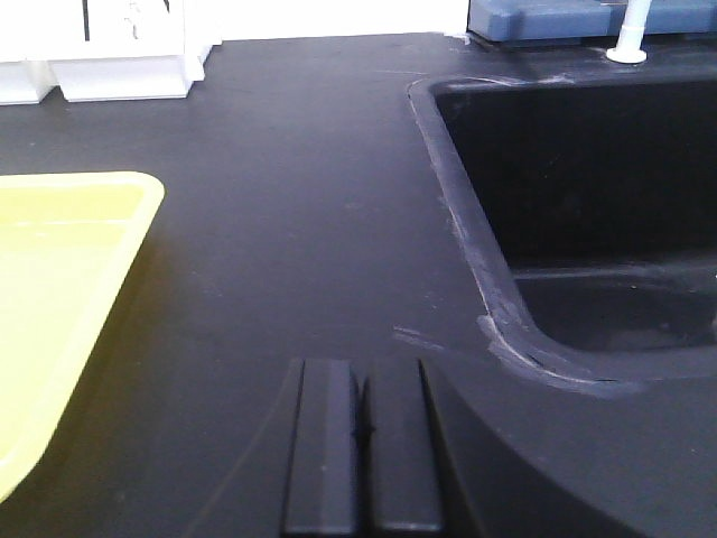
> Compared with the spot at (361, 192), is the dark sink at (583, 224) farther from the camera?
yes
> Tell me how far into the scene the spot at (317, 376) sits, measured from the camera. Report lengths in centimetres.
10.5 centimetres
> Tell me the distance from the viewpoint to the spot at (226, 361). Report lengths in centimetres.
29.9 centimetres
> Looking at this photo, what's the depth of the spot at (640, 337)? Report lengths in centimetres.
66.4 centimetres
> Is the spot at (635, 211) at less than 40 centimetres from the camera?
no
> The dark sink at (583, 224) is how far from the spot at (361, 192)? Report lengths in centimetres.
39.7 centimetres
